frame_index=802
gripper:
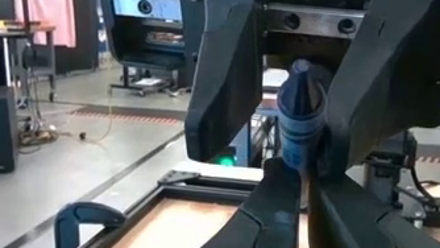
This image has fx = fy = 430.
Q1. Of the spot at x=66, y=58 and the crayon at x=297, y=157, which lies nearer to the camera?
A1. The crayon at x=297, y=157

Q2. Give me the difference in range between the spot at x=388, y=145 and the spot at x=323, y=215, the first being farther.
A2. 0.548 m

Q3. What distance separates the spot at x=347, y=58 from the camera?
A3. 0.105 m

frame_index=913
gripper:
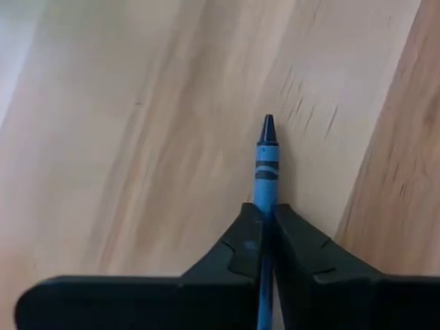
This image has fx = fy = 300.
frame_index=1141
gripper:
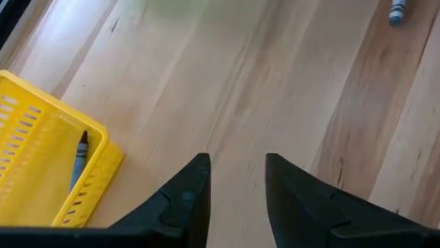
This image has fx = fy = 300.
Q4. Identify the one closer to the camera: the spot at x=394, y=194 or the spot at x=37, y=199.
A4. The spot at x=394, y=194

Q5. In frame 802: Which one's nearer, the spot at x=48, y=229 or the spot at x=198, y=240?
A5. The spot at x=198, y=240

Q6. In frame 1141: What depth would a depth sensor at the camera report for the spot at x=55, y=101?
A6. 0.208 m

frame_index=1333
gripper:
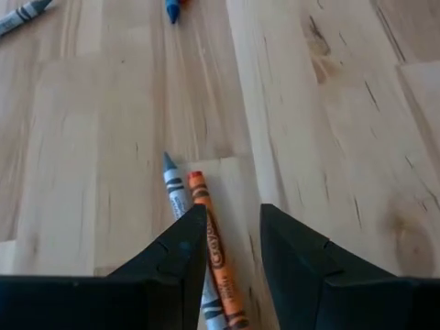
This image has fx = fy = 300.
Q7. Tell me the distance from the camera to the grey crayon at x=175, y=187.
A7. 0.152 m

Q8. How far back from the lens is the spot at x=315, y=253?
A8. 0.069 m

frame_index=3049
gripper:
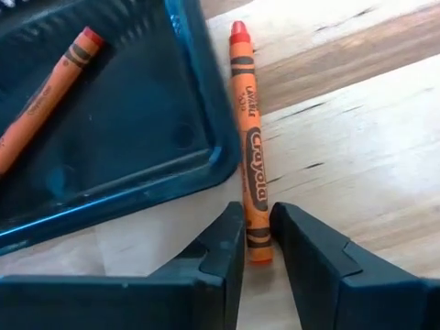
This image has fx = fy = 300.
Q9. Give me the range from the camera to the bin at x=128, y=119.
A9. 0.114 m

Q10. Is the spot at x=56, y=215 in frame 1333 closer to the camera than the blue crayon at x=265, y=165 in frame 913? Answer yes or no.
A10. No

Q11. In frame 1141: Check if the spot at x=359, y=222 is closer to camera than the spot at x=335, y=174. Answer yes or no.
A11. Yes

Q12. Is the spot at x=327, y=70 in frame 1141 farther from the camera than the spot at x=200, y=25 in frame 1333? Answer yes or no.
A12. Yes

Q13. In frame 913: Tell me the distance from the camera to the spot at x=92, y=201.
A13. 0.106 m

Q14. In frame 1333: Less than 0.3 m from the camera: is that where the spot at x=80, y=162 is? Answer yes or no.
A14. Yes

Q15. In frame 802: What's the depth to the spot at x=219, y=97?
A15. 0.100 m

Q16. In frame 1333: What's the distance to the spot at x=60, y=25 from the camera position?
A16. 0.206 m

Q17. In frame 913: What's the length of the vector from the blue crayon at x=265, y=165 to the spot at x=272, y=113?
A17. 0.018 m

